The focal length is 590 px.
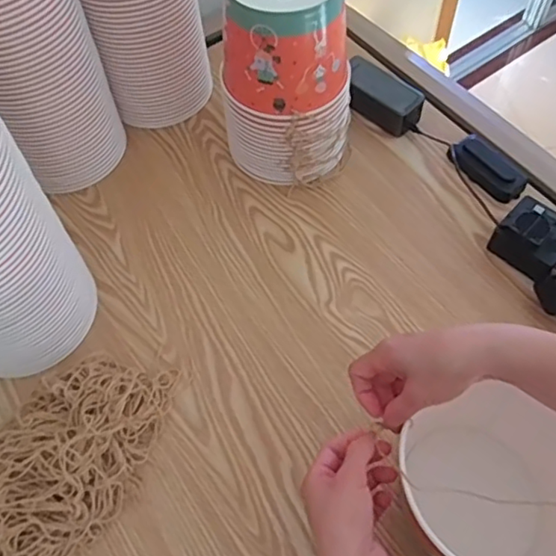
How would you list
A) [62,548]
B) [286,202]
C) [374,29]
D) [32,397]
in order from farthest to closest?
[374,29] > [286,202] > [32,397] > [62,548]

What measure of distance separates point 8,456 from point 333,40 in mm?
539

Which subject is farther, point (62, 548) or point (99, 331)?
point (99, 331)

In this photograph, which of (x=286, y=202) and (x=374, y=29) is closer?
(x=286, y=202)

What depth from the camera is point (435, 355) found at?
0.45m

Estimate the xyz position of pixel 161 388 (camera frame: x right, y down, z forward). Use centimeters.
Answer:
(-12.5, 11.7, 64.2)

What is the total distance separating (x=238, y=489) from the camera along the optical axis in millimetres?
608

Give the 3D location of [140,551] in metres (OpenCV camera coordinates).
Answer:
(-0.130, 0.255, 0.581)

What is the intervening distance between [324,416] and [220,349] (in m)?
0.14

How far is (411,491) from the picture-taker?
1.566ft

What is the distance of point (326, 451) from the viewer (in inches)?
20.16

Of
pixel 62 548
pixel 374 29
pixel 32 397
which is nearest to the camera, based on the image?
pixel 62 548

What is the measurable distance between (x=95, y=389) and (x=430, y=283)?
1.303ft

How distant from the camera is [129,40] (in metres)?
0.73

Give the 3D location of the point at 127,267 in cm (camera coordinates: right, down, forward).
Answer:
(-18.8, -1.5, 73.2)

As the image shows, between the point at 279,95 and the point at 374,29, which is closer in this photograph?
the point at 279,95

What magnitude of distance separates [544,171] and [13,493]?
28.86 inches

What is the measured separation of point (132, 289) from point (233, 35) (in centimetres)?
32.2

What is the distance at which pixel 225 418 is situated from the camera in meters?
0.64

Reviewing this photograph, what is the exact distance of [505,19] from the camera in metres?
2.20

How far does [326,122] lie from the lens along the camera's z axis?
0.69 metres

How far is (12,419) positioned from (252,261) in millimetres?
315

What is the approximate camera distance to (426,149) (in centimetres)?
80.6
